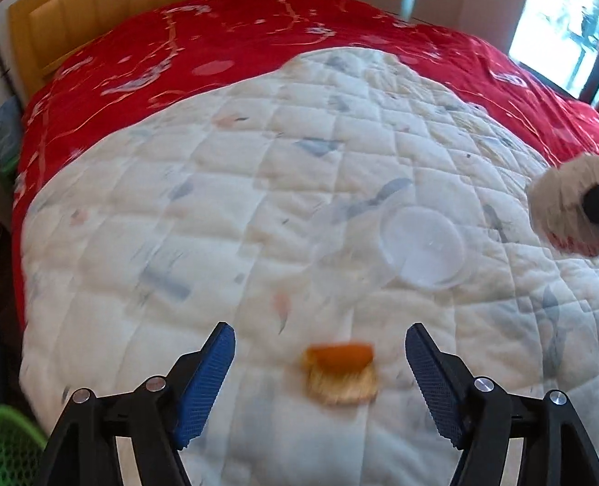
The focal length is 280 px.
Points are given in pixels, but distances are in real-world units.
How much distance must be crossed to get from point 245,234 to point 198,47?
73.0 centimetres

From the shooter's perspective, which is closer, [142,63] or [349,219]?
[349,219]

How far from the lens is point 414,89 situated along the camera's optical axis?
17.67 inches

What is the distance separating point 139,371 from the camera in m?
0.141

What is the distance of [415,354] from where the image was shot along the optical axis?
0.103 meters

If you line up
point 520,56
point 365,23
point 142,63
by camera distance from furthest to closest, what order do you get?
point 520,56 → point 365,23 → point 142,63

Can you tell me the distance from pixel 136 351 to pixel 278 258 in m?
0.122

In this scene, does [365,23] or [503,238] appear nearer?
[503,238]

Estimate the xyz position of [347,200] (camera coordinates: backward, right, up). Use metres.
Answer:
(-0.251, 0.043, 0.039)

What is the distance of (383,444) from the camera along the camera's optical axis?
130 mm

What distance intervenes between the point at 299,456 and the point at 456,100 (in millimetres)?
589

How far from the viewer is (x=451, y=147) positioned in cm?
32.6

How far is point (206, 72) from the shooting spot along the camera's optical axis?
46.1 cm

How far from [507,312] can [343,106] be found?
1.068 feet

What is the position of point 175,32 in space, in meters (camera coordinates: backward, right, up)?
(-0.785, -0.493, 0.812)

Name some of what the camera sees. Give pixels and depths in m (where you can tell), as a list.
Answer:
- green mesh bin (9, 450)
- orange peel (341, 376): 0.153 m
- clear plastic lid (422, 248)

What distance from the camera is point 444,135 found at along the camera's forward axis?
34.5cm

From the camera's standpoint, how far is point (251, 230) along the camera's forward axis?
226mm
